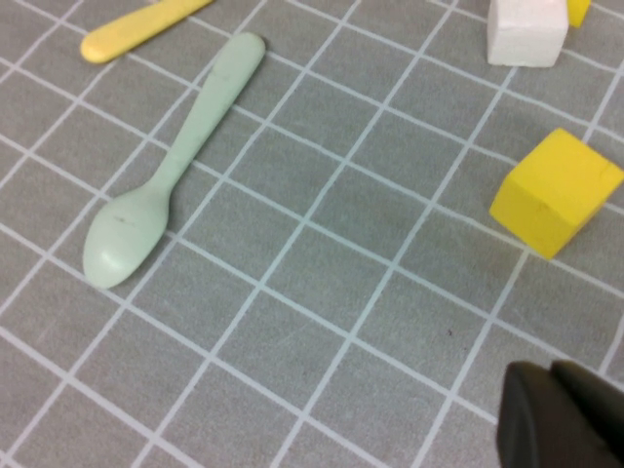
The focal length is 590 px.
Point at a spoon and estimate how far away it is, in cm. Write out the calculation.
Position in the image: (171, 166)
Endpoints: (88, 281), (264, 46)
Size in pixels = sqrt((264 - 88)^2 + (281 - 46)^2) = 294 px
Real size ≈ 15.5 cm
Distance from the camera = focal length * real size / size in pixels = 590 * 15.5 / 294 = 31.1 cm
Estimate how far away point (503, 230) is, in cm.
27.9
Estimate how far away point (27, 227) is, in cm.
29.3
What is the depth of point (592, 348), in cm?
25.4
